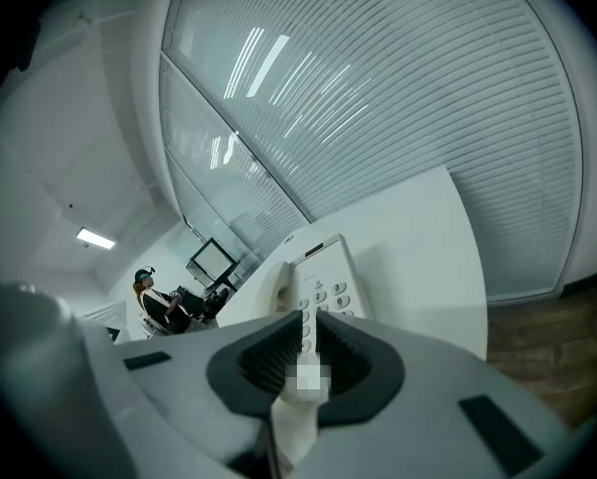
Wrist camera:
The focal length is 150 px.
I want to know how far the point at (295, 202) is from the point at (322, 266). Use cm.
Around 56.9 centimeters
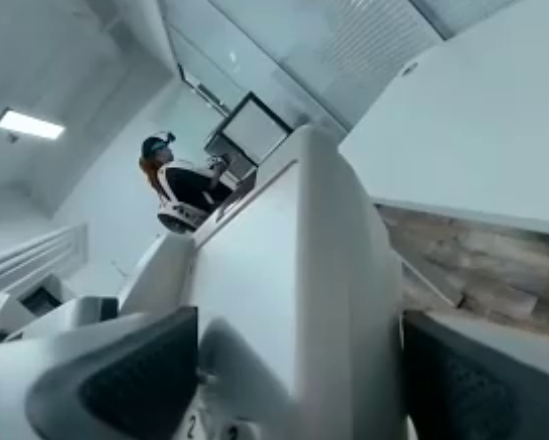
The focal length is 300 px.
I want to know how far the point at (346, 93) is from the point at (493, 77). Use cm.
Around 114.8 centimeters
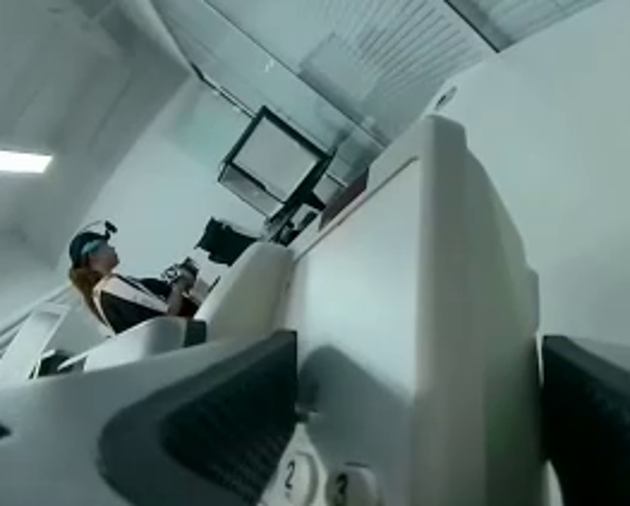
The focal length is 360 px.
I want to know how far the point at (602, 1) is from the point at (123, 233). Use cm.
Around 489.7 centimeters
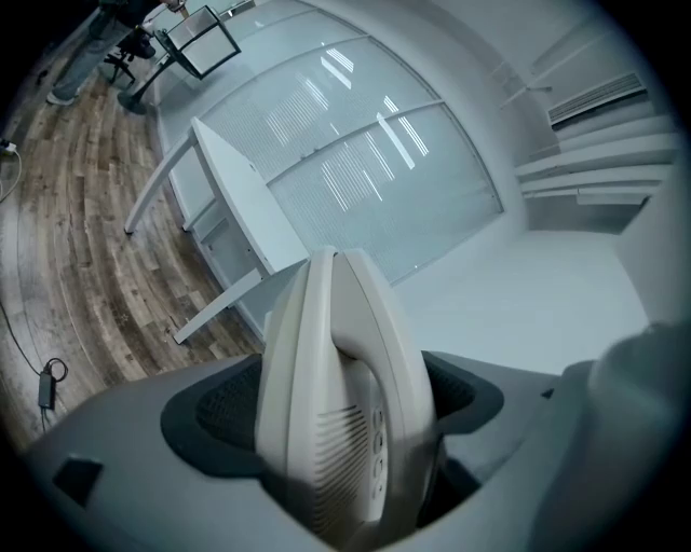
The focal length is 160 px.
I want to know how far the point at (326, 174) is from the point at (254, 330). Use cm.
Around 131.0 centimeters
